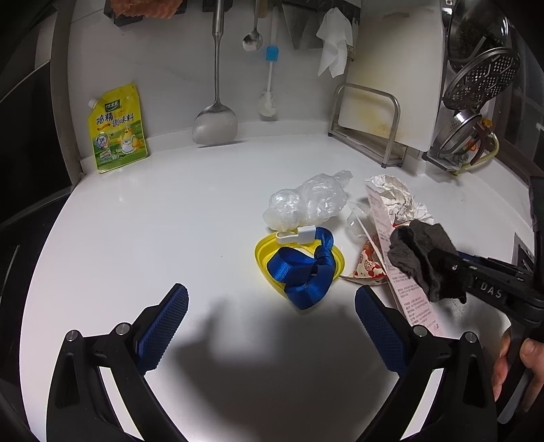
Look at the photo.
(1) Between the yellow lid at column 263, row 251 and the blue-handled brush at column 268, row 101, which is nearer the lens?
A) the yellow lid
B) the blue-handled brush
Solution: A
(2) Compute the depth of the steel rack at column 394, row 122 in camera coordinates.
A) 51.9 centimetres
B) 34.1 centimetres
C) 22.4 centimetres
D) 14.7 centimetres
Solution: B
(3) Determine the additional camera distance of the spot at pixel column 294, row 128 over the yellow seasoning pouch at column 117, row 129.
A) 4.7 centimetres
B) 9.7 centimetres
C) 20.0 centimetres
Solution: C
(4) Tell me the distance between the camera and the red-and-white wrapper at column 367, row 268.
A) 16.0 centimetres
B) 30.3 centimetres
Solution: A
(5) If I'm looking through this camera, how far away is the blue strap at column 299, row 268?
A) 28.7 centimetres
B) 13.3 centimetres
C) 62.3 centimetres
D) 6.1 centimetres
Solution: B
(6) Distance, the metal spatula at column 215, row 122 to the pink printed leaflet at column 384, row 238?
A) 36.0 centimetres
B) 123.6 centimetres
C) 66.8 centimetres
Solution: A
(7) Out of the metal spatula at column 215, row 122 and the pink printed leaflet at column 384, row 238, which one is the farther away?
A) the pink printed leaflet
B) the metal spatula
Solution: B
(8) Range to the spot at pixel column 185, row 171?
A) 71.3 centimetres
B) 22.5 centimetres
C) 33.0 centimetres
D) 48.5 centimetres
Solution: C
